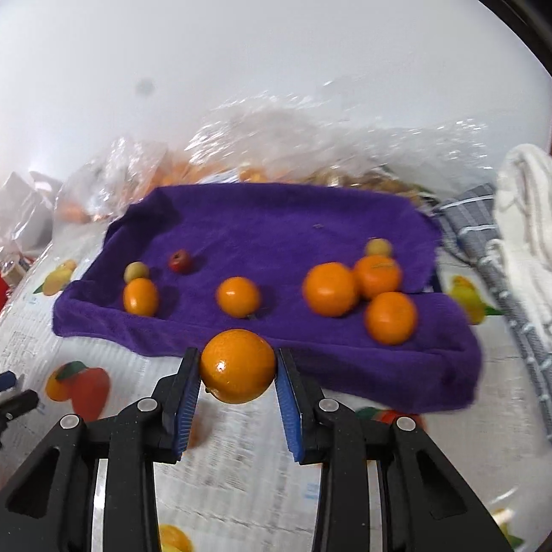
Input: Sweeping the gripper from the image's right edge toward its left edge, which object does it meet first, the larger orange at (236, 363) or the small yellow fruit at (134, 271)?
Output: the larger orange
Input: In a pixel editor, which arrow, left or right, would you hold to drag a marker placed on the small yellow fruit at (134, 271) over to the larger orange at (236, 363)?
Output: right
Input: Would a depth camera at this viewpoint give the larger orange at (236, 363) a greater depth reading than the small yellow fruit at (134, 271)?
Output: no
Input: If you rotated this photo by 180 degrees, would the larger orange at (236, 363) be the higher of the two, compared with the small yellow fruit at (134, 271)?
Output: yes
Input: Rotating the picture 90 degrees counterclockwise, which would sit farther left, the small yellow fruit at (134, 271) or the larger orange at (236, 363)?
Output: the small yellow fruit
